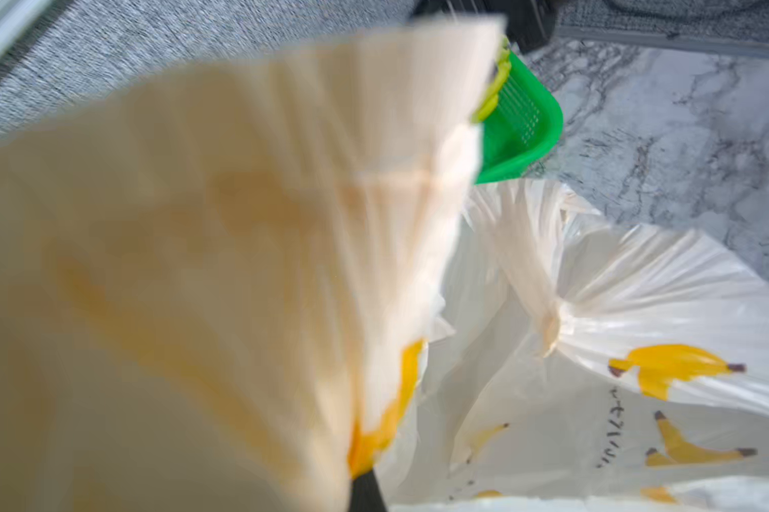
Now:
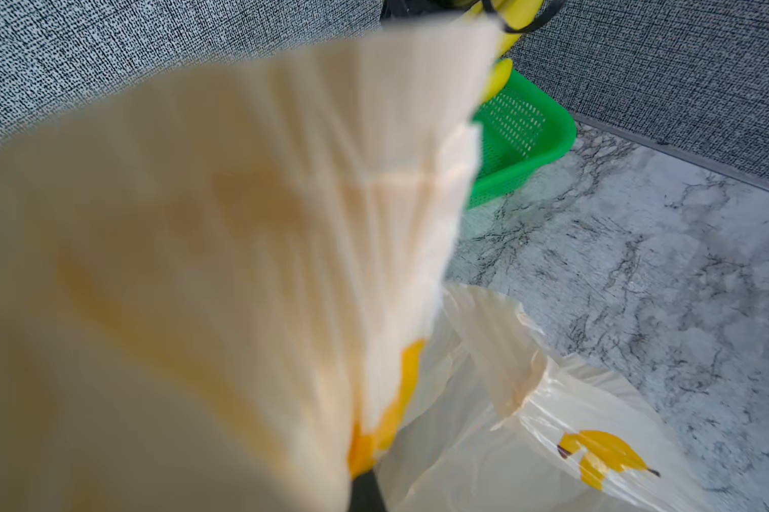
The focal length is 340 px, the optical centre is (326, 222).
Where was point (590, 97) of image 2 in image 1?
[591, 9]
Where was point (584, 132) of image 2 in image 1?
[588, 50]
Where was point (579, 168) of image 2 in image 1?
[586, 87]
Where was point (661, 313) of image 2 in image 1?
[674, 206]
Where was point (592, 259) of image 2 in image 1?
[606, 172]
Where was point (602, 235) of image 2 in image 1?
[613, 147]
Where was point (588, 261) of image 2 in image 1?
[602, 174]
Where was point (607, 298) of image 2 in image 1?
[622, 204]
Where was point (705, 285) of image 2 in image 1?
[717, 169]
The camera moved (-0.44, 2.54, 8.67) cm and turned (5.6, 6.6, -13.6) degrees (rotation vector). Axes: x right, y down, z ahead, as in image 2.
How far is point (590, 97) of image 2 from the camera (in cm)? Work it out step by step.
Same point in image 1: (591, 9)
Lens distortion: small, but non-square pixels can throw off triangulation
Depth by eye ≈ 59.8 cm
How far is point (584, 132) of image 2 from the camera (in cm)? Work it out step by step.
Same point in image 1: (588, 50)
Lens distortion: small, but non-square pixels can throw off triangulation
Depth by eye ≈ 54.7 cm
